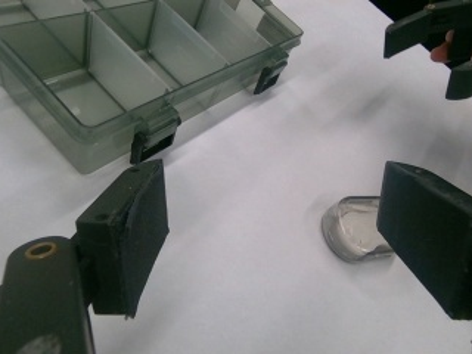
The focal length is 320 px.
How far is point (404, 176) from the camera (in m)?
0.077
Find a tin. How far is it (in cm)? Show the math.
Pixel: (350, 229)
Opposite edges: (346, 198), (362, 260)
Apparent size = √((362 - 346)² + (260 - 198)²) = 64 px
Physical size ≈ 3.9 cm
Depth = focal length · physical size / apparent size = 320 · 3.9 / 64 = 19.5 cm
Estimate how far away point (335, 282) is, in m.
0.191
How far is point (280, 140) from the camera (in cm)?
23.7
